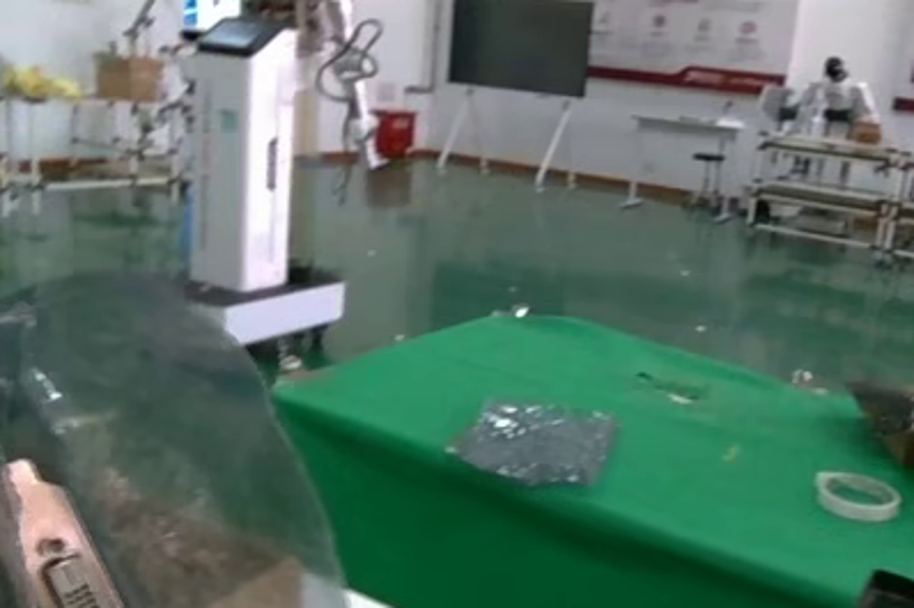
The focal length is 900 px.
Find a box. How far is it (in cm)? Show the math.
Location: (125, 79)
Edge pixels: (98, 76), (160, 81)
Apparent size = sqrt((160 - 98)^2 + (81 - 76)^2) = 62 px
Actual size ≈ 34.1 cm
Distance from the camera = focal length * actual size / apparent size = 900 * 34.1 / 62 = 495.0 cm
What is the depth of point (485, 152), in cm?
808.9
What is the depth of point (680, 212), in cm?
733.2
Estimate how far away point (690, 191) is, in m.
7.471
